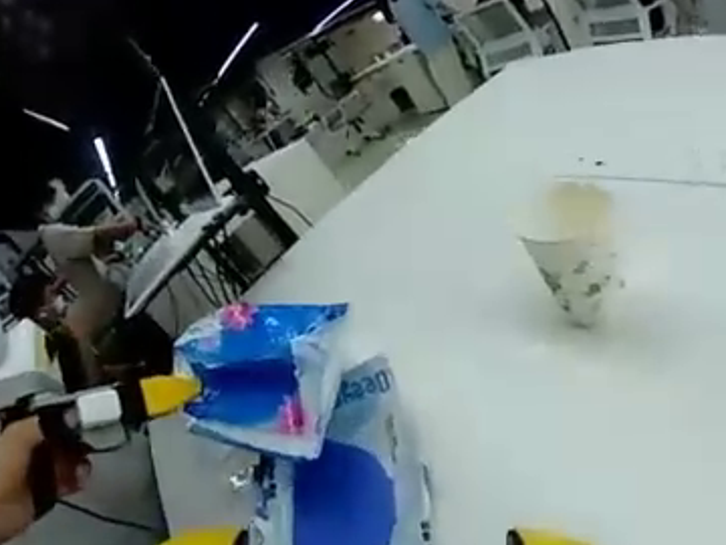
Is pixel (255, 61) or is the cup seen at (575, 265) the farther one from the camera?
Pixel (255, 61)
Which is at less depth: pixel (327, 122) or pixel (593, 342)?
Pixel (593, 342)
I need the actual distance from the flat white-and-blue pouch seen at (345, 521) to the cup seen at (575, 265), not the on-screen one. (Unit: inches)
8.3 inches
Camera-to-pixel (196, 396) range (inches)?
11.4 inches
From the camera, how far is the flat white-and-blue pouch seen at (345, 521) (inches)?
9.1 inches
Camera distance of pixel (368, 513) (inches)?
9.0 inches
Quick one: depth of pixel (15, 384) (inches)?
8.5 inches
